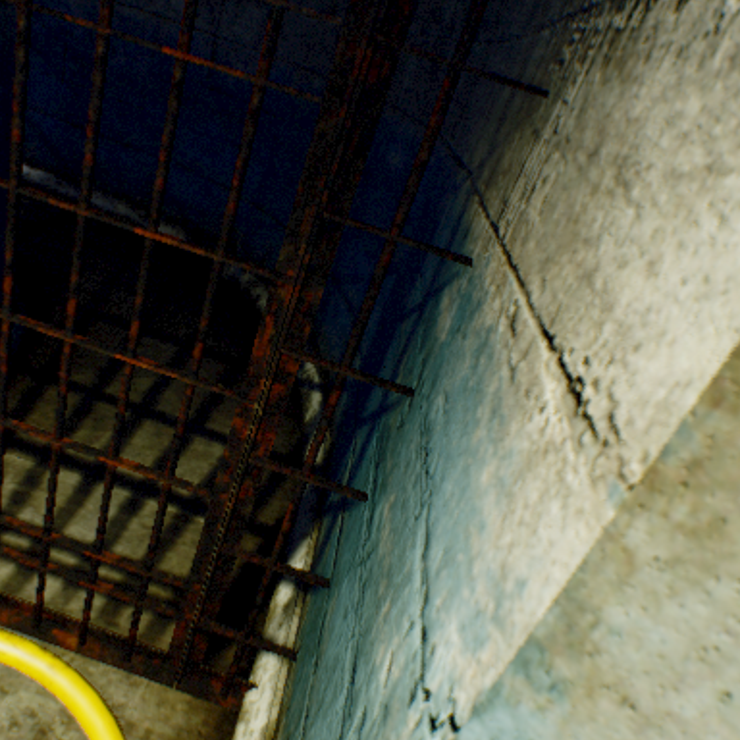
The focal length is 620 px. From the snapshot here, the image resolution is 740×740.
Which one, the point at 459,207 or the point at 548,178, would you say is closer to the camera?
the point at 548,178

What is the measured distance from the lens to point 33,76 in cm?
486

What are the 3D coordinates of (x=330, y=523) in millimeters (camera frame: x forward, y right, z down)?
(2070, -144, 518)

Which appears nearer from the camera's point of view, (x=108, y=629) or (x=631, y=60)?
(x=631, y=60)

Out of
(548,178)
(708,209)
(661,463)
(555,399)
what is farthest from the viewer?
(548,178)

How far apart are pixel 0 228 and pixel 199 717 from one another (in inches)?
87.6

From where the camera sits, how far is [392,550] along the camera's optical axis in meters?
1.02

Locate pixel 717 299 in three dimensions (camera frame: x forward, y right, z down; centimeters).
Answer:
(42, 21, -4)

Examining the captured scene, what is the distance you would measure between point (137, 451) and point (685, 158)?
2579 millimetres

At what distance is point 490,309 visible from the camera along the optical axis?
94cm

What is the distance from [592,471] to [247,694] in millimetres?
1734

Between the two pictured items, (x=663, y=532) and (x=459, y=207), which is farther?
(x=459, y=207)

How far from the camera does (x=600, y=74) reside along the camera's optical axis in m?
0.82

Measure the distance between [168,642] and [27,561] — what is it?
55 centimetres

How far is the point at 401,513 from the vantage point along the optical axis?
1.04m

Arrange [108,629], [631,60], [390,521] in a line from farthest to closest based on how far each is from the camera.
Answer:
[108,629] > [390,521] > [631,60]

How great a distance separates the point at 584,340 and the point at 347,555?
103cm

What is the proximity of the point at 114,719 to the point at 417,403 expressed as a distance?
1.26 metres

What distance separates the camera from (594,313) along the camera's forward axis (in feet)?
1.87

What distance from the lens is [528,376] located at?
0.68 metres

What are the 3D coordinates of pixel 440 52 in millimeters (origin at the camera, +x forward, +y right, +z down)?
(2814, 289, -1395)

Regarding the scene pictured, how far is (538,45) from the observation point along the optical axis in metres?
1.34

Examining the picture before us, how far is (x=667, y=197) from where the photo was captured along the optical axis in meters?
0.52
